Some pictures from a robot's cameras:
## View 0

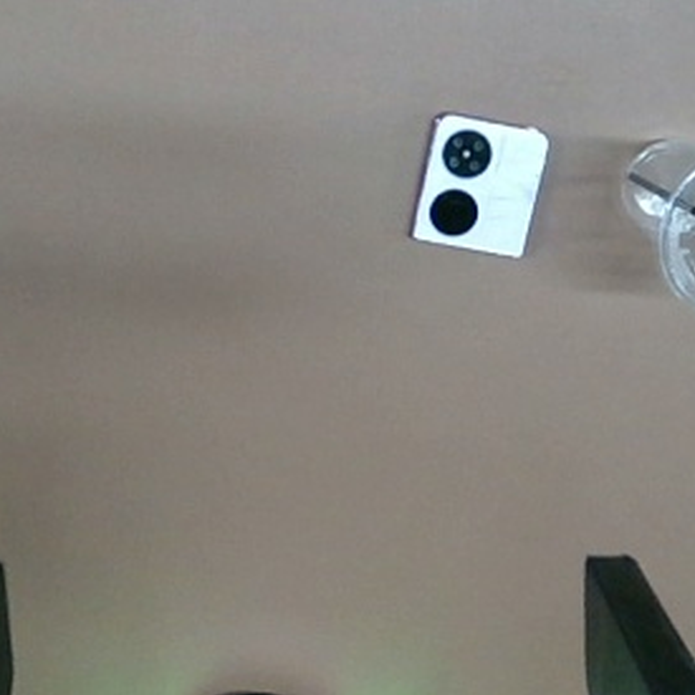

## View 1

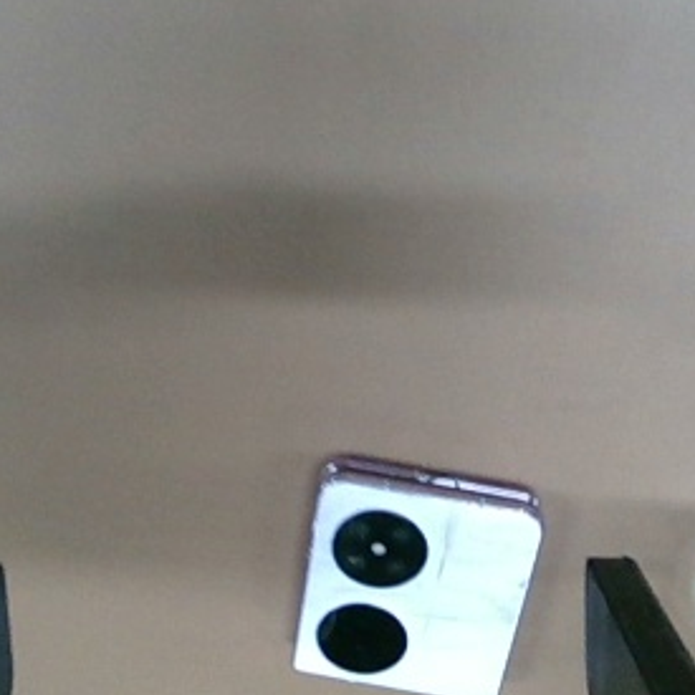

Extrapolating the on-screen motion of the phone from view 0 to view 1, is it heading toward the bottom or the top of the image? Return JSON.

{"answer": "the bottom"}

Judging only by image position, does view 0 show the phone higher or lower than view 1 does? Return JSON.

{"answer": "higher"}

